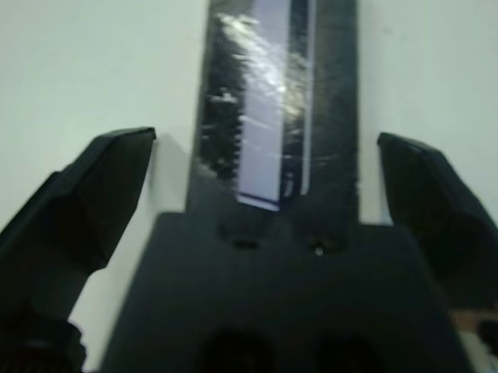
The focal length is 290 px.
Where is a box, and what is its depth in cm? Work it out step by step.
Pixel: (274, 158)
Edges: (201, 83), (356, 98)
Apparent span = √((356 - 201)² + (98 - 83)²) = 156 px
Physical span ≈ 5.0 cm
Distance = focal length × physical span / apparent span = 290 × 5.0 / 156 = 9.3 cm
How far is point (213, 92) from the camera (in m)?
0.09
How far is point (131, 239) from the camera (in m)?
0.11
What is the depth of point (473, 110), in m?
0.12
